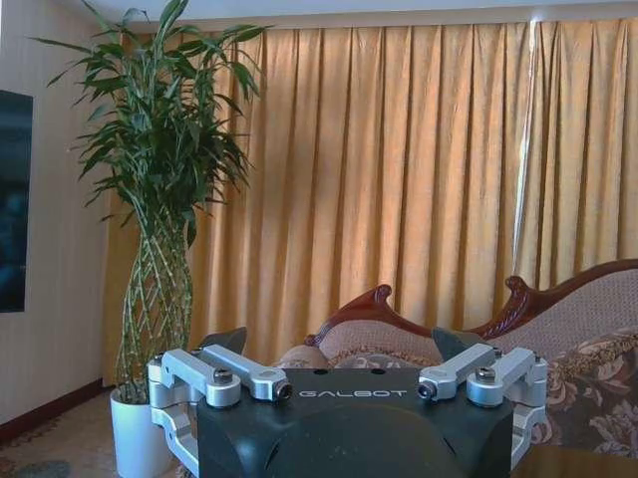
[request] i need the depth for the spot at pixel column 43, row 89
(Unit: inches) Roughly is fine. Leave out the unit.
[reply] 80
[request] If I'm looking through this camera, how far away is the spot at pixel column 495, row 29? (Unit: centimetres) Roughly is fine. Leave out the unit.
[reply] 219
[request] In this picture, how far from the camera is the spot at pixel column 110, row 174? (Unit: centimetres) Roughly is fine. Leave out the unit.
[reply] 247
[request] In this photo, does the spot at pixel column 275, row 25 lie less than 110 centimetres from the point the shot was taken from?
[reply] no
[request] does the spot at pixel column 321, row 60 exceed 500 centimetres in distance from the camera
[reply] no
